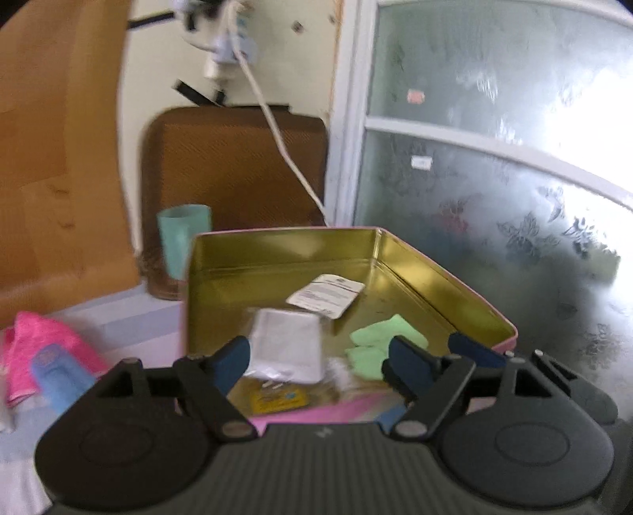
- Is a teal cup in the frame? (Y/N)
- Y
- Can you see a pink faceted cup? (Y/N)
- N
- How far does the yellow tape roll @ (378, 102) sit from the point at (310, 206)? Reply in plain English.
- There isn't a yellow tape roll in this view.
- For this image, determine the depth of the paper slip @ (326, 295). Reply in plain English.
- The paper slip @ (326, 295) sits about 369 mm away.
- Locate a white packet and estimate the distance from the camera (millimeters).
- (286, 347), 258 mm
